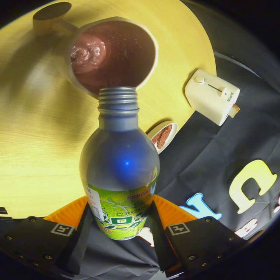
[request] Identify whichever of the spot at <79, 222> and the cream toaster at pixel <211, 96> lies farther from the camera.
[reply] The cream toaster at pixel <211, 96>
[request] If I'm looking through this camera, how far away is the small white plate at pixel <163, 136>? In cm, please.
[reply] 49.8 cm
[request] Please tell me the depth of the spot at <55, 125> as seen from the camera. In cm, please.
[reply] 19.7 cm
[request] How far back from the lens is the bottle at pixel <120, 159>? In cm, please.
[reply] 7.5 cm
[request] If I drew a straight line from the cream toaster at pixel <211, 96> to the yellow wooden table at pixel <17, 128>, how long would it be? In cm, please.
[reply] 48.2 cm
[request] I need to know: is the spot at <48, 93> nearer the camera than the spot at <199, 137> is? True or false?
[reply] True
